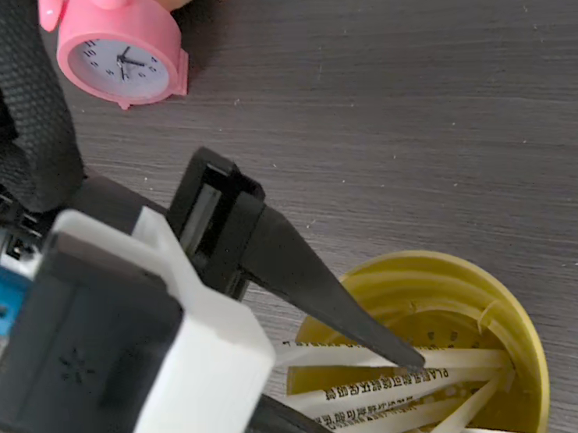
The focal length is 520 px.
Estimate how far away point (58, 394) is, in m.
0.095
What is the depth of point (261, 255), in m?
0.169
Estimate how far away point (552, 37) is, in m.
0.393
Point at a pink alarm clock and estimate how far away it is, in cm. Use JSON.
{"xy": [122, 55], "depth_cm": 45.8}
